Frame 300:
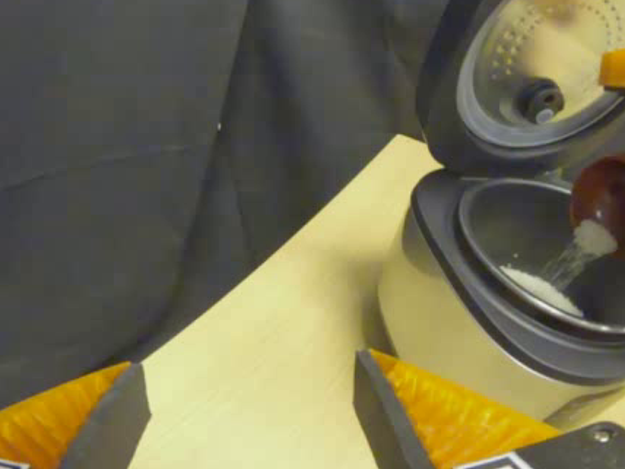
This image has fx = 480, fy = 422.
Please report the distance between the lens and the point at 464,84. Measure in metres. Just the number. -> 0.349
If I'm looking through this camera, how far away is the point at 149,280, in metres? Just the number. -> 0.975
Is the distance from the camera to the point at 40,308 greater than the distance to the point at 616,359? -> yes
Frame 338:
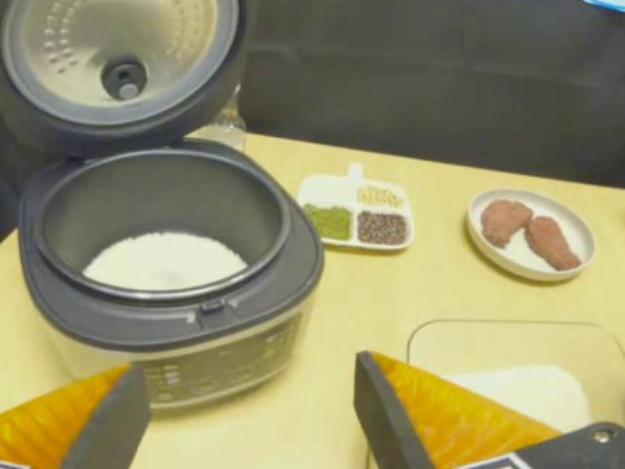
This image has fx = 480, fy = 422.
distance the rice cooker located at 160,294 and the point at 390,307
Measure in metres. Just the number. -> 0.314
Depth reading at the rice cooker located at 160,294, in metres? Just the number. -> 0.309
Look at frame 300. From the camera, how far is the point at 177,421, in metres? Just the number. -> 0.335
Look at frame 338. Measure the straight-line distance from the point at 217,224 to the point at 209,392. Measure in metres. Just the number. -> 0.219
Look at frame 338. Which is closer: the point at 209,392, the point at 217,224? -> point at 209,392
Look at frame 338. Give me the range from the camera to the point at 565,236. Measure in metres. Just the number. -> 0.666
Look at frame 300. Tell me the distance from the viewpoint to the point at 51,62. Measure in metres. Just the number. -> 0.540
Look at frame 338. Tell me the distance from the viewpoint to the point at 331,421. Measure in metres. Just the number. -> 0.412
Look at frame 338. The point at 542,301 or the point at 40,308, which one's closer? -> point at 40,308
